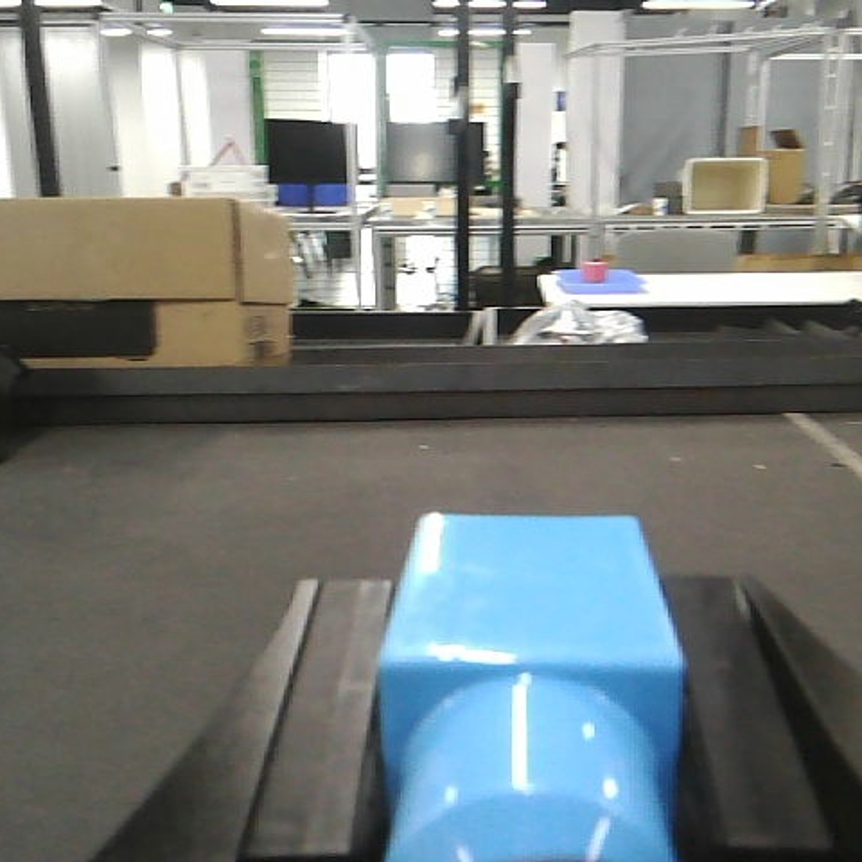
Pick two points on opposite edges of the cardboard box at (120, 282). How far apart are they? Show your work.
True size ≈ 20.7 cm
Opposite edges: (120, 200), (120, 365)
Size in pixels = 365 − 200 = 165 px
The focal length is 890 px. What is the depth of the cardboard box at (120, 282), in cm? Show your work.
Depth = focal length × true size ÷ size in pixels = 890 × 20.7 ÷ 165 = 111.7 cm
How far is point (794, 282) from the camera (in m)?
2.478
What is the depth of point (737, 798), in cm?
7.7
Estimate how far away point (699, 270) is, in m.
2.748
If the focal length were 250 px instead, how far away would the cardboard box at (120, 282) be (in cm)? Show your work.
Depth = focal length × true size ÷ size in pixels = 250 × 20.7 ÷ 165 = 31.4 cm
